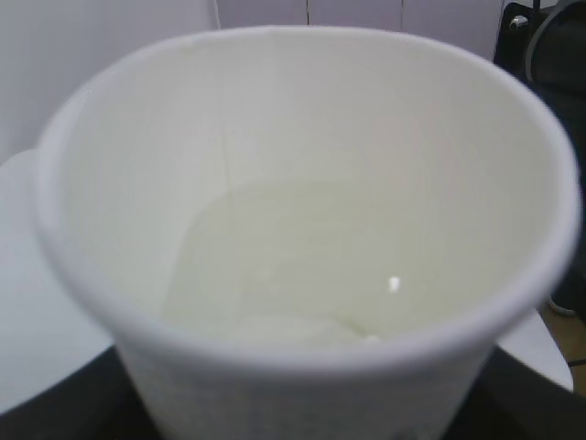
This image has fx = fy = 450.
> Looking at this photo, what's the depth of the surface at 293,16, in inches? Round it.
43 in.
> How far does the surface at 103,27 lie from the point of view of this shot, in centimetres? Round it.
70 cm.
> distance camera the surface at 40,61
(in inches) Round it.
24 in.
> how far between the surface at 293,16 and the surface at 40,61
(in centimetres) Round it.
66 cm.
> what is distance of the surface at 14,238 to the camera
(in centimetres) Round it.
44 cm.
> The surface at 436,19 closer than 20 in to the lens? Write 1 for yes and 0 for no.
0
